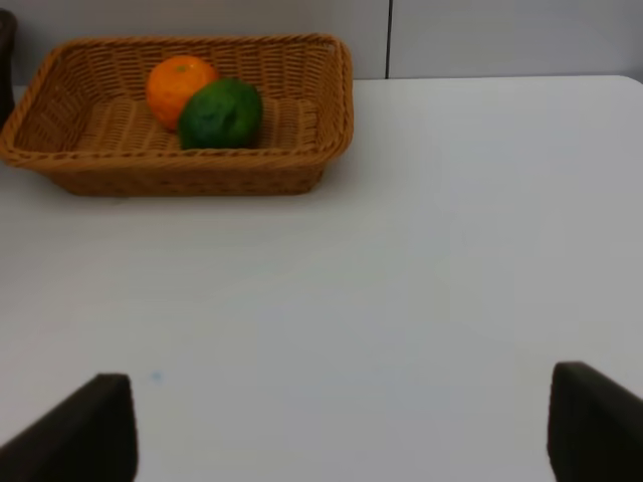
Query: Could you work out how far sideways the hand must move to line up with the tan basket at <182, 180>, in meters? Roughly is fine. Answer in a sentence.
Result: Taken left-right from the claw, the tan basket at <182, 180> is located 0.11 m to the left.
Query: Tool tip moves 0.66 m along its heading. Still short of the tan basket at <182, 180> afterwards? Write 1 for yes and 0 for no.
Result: 0
